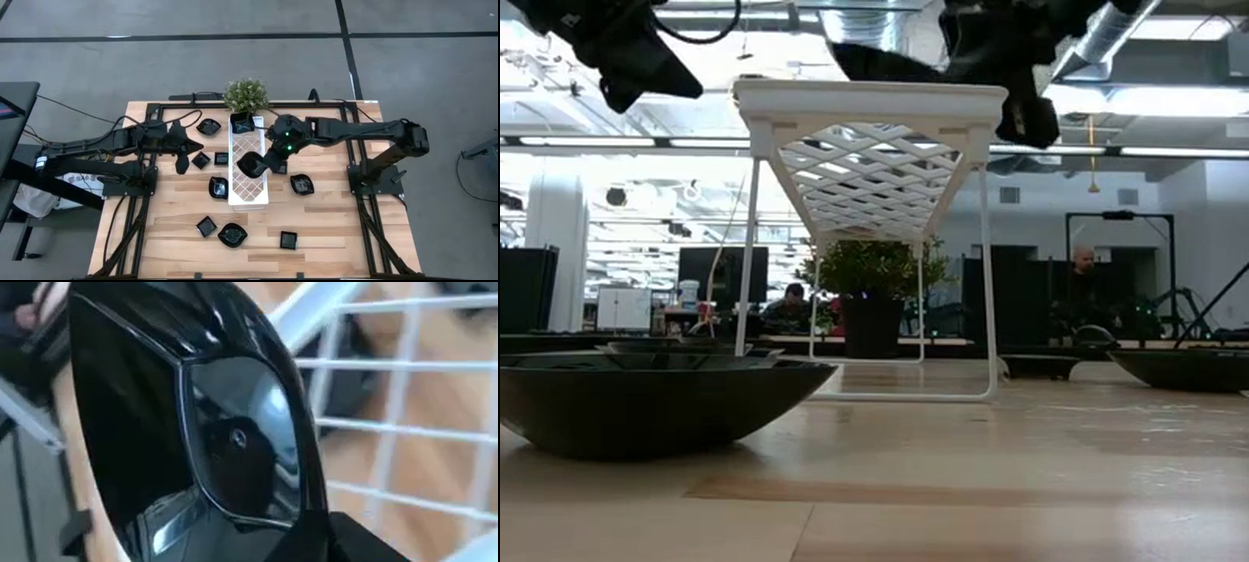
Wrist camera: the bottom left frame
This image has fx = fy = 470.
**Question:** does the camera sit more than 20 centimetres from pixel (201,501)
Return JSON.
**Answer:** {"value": false}

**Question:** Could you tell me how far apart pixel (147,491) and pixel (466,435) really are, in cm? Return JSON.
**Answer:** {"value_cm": 22.6}

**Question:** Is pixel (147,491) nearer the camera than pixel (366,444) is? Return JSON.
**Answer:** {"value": true}

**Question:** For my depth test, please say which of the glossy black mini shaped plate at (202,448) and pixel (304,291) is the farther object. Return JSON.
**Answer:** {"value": "pixel (304,291)"}

